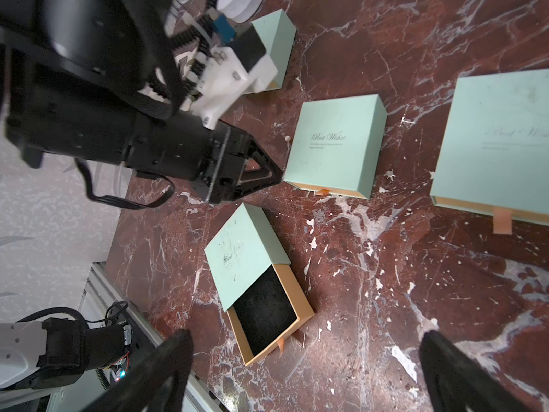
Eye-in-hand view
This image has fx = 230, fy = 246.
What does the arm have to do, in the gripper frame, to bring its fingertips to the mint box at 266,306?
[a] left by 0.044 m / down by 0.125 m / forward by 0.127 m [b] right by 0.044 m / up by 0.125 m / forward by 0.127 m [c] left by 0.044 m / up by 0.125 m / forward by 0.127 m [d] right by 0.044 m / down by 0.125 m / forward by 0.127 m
a

